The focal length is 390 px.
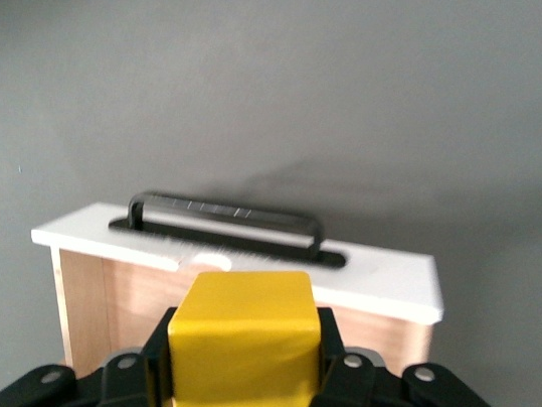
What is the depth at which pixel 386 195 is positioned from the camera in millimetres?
407

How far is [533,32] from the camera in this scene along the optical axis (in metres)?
0.327

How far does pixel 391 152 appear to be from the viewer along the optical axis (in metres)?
0.391

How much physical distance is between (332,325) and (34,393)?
0.094 meters

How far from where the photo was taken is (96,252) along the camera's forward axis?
11.66 inches

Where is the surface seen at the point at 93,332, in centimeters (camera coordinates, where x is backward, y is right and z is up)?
(-37.8, -17.4, -12.6)

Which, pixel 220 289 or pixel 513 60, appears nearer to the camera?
pixel 220 289

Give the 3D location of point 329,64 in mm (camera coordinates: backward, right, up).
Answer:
(-378, 57, 136)

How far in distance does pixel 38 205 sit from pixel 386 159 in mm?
470

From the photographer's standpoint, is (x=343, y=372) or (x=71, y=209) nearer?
(x=343, y=372)

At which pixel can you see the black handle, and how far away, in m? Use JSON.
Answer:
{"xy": [226, 219], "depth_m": 0.327}

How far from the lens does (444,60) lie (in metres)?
0.351

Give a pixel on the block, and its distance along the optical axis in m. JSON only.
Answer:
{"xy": [240, 351], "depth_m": 0.135}

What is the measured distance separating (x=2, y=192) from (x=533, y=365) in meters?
0.711

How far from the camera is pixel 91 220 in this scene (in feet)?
1.107

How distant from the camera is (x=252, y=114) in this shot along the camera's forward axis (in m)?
0.416

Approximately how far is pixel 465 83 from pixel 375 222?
16.0 cm

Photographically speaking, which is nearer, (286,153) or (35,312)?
(286,153)

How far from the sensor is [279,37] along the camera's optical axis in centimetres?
38.2
